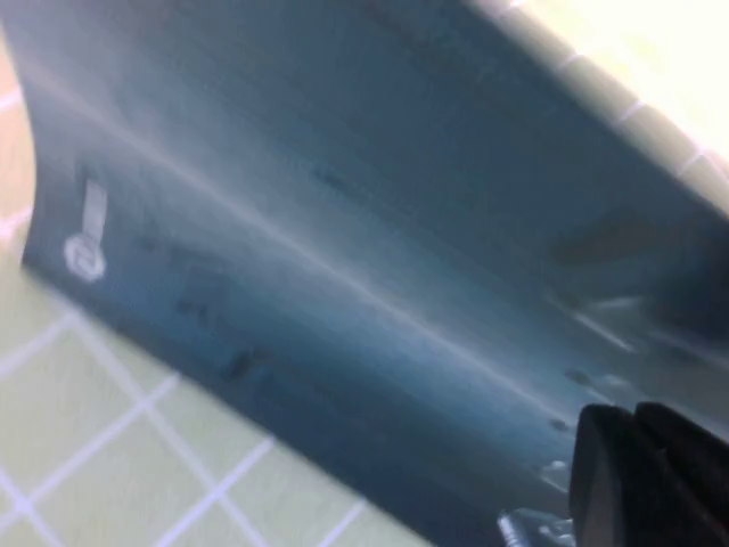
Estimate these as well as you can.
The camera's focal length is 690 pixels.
> the depth at the point at 231,503?
Roughly 28 cm from the viewpoint.
> Camera-to-point at 84,474 range?
Its depth is about 27 cm.
> Work out how far the point at 705,144 is from the camera's viewpoint.
The depth is 45 cm.
> Quick check: how far is the point at 301,450 from the point at 84,474?
Looks like 9 cm.
> Could you work out the distance between the point at 80,360 and the point at 705,144?
I'd say 39 cm.
> Tell me the distance from the camera to the point at 80,360.
Around 28 cm.
> Report the depth value at the point at 114,465.
I'd estimate 27 cm.
